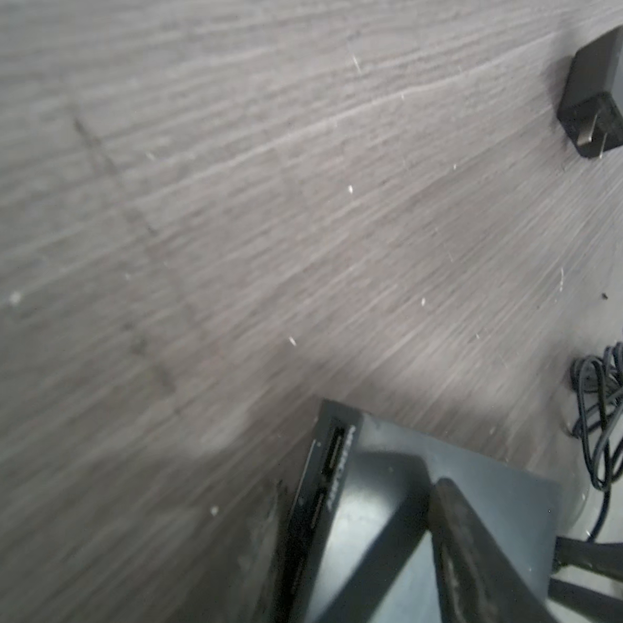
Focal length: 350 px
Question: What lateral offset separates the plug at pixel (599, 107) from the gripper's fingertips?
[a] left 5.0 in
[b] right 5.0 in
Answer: b

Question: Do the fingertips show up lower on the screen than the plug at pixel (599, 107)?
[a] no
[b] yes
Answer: b

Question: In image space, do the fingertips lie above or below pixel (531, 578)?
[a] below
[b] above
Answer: b

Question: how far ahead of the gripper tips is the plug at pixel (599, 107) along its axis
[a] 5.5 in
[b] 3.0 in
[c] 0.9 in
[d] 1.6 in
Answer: a

